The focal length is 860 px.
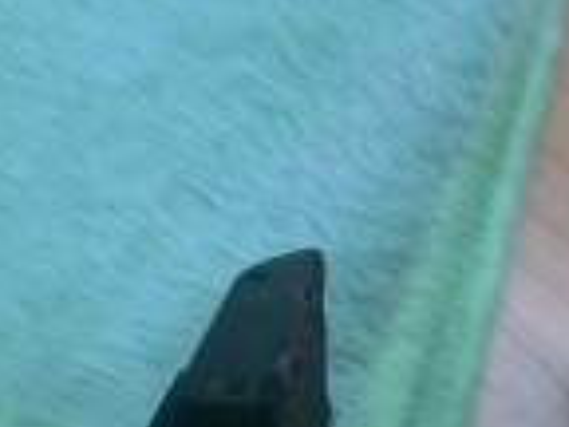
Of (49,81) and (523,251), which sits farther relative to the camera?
(49,81)

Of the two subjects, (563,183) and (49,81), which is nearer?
(563,183)

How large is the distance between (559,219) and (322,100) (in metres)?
0.045

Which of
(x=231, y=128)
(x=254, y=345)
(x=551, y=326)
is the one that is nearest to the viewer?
(x=254, y=345)

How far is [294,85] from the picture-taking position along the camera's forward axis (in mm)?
152

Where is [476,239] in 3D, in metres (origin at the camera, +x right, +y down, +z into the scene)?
(0.031, 0.004, 0.134)

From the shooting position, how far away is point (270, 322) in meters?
0.085

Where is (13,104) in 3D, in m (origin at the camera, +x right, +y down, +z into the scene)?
(-0.046, -0.018, 0.159)

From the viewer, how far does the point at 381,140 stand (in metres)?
0.145

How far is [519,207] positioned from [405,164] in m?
0.020

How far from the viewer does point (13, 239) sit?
0.146 metres

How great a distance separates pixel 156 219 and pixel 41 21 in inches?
1.89

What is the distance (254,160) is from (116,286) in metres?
0.030

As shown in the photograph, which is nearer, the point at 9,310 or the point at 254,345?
the point at 254,345

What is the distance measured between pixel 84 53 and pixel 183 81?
19 millimetres

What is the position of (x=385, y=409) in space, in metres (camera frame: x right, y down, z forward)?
(0.015, 0.029, 0.124)

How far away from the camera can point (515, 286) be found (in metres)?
0.129

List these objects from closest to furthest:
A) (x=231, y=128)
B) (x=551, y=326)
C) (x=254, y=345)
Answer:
(x=254, y=345), (x=551, y=326), (x=231, y=128)

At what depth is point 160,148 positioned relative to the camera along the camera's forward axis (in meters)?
0.150

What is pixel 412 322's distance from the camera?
12.9 cm

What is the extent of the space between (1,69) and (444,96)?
0.258ft

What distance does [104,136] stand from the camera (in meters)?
0.153

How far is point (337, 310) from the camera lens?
13.2 centimetres
